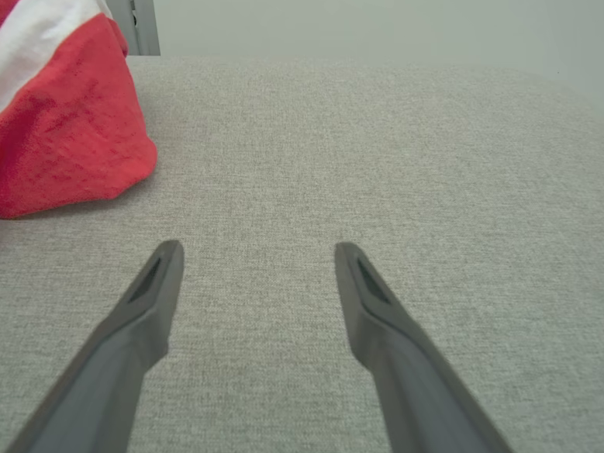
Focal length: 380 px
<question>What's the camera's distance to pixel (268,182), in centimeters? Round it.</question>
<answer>Around 22cm.</answer>
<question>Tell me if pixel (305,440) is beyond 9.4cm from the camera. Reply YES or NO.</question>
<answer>YES</answer>
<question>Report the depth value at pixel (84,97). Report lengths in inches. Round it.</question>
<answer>Roughly 7in.</answer>
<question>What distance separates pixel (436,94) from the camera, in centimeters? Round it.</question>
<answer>I'd estimate 34cm.</answer>
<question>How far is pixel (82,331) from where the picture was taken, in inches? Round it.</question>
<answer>6in, roughly.</answer>
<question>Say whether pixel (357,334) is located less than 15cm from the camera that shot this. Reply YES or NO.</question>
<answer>YES</answer>
